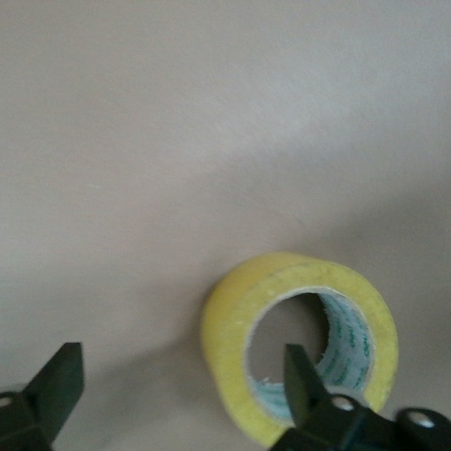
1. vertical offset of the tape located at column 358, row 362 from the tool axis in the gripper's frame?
Down by 0.024m.
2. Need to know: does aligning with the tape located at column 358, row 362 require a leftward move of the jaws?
No.
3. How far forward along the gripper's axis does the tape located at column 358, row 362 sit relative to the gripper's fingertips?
0.056m.
